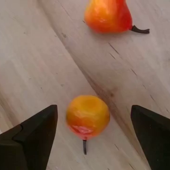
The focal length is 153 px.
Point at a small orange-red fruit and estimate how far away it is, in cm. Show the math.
Location: (87, 116)
Edges: (67, 107), (100, 132)
Apparent span = sqrt((100 - 67)^2 + (132 - 107)^2) = 41 px
True span: about 2.9 cm
Depth = focal length * true span / apparent span = 153 * 2.9 / 41 = 10.8 cm
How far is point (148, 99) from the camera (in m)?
0.115
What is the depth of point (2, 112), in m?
0.136
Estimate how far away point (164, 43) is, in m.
0.112
